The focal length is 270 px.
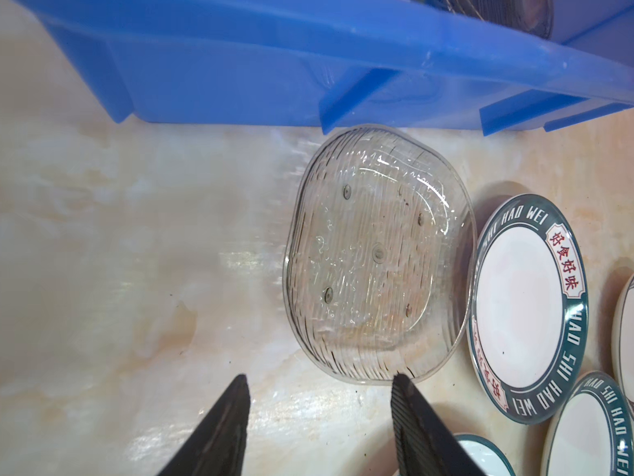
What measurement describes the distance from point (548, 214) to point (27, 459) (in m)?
0.382

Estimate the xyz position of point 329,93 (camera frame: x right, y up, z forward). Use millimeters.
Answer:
(6, 62, 123)

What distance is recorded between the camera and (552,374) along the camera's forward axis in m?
0.259

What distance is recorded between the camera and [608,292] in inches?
13.22

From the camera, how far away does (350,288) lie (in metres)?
0.179

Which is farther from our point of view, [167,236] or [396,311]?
[396,311]

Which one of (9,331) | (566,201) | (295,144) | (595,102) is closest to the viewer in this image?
(9,331)

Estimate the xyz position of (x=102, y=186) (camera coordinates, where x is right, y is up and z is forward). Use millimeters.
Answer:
(-97, 22, 125)

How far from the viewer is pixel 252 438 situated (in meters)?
0.151

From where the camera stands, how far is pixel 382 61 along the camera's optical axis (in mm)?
82

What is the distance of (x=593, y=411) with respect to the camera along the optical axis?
11.69 inches

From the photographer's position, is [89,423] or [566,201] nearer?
[89,423]

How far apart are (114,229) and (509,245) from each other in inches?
11.56

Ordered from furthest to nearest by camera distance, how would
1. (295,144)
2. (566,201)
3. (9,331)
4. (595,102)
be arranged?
1. (566,201)
2. (595,102)
3. (295,144)
4. (9,331)

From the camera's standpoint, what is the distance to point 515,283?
24.9 cm

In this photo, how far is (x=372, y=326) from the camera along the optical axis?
18.5cm

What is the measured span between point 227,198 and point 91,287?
70 millimetres

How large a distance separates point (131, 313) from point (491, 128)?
26.5cm

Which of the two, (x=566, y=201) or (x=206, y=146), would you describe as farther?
(x=566, y=201)

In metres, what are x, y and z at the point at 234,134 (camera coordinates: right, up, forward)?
(-0.045, 0.054, 0.151)

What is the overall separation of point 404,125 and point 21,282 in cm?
22.3

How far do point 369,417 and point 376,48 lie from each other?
193mm

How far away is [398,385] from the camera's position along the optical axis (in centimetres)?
8.7
